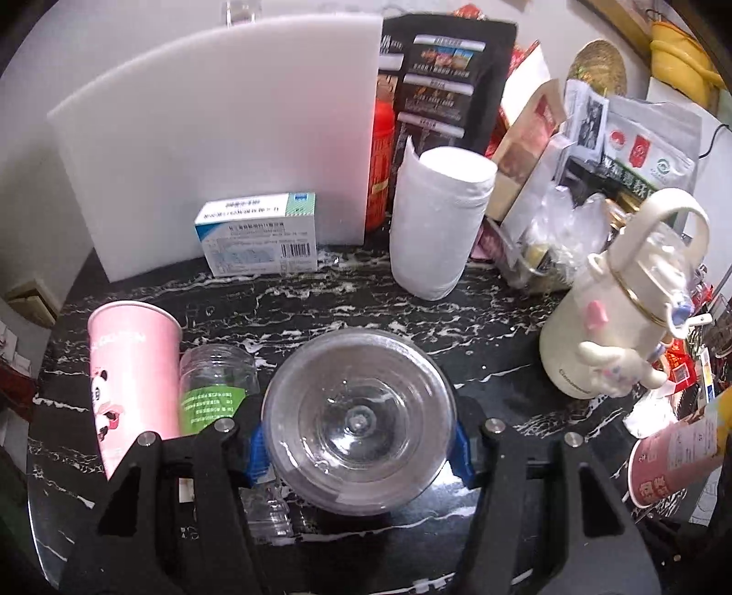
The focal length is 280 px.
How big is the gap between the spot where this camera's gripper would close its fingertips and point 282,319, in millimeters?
143

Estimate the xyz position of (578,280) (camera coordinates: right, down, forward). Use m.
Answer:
(0.177, -0.010, 0.177)

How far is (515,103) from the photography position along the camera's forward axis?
0.839 ft

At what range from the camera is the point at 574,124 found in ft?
0.820

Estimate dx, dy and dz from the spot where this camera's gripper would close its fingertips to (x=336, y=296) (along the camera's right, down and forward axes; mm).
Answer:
(-24, -31, 144)

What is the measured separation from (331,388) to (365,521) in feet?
0.442

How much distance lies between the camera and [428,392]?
8.6 centimetres

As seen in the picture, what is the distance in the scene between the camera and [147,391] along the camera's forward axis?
5.21 inches

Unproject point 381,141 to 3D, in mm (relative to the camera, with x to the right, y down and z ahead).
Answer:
(21, -153, 253)

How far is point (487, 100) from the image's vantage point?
21.1 cm

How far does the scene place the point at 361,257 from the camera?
315 millimetres

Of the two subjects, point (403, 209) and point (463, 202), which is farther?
point (403, 209)

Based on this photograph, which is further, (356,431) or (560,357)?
(560,357)

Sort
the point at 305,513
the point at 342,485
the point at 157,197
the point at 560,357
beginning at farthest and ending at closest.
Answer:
the point at 157,197
the point at 560,357
the point at 305,513
the point at 342,485

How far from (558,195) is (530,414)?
7.53 inches

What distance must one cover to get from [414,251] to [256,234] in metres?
0.149

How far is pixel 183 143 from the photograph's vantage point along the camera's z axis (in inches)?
7.76

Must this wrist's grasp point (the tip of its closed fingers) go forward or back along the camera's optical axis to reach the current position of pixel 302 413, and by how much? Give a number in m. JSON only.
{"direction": "back", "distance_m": 0.047}

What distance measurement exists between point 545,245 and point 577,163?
0.182 meters

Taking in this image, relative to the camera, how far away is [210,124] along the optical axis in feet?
0.629

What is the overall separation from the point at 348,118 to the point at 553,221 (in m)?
0.203

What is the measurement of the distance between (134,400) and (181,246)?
0.712 feet

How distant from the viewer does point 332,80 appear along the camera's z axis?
18.1 cm

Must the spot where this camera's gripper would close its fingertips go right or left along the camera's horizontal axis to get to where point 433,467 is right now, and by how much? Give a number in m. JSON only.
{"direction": "right", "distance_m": 0.024}

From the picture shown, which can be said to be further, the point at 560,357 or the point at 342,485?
the point at 560,357

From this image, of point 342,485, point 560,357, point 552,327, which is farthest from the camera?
point 552,327

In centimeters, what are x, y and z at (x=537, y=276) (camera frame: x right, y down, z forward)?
(18.2, -1.7, 24.7)
